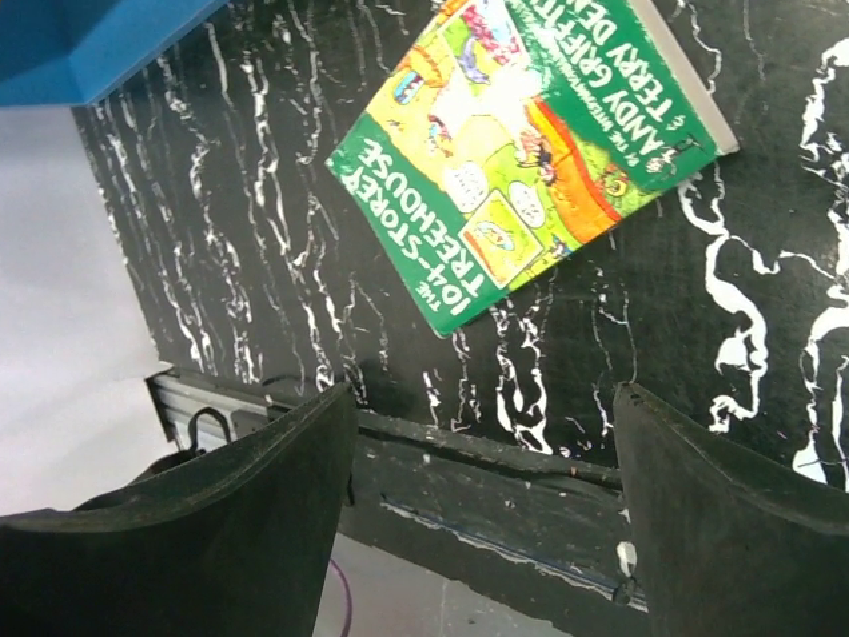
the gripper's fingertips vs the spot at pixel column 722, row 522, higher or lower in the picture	higher
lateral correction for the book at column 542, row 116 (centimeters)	right: 3.3
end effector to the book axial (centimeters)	15.6
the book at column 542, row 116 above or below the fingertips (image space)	above
